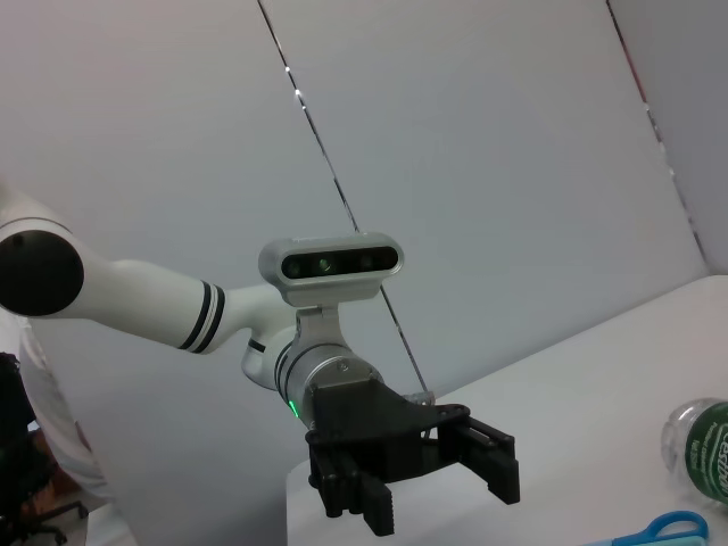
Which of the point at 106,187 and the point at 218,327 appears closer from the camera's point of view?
the point at 218,327

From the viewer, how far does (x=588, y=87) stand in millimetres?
869

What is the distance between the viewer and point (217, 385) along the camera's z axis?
82.5 cm

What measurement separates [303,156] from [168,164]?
0.155 m

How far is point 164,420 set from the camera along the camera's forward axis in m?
0.818

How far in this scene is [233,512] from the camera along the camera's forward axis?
836 millimetres

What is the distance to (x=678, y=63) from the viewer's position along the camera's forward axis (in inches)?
31.03

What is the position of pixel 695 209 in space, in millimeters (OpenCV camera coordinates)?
(408, -82, 877)

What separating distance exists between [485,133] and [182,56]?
370mm

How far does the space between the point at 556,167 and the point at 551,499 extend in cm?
47.6

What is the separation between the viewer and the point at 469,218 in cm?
85.9

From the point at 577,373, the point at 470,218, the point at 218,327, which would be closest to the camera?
the point at 218,327

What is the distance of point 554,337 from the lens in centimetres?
88.3

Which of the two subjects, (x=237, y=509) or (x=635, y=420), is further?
(x=237, y=509)

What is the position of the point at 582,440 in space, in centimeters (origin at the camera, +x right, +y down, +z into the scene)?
(17.9, 14.1, 58.9)

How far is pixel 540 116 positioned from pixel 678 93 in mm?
156

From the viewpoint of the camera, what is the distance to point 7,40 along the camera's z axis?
767 mm

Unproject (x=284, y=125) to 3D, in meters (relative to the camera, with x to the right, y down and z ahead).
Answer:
(-0.103, -0.177, 0.820)

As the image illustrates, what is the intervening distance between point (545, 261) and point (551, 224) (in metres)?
0.047

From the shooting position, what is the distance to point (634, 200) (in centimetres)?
88.7

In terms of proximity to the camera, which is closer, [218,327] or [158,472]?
[218,327]

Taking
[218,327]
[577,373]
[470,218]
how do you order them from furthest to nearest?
[470,218]
[577,373]
[218,327]

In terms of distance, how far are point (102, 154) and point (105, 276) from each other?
0.348m
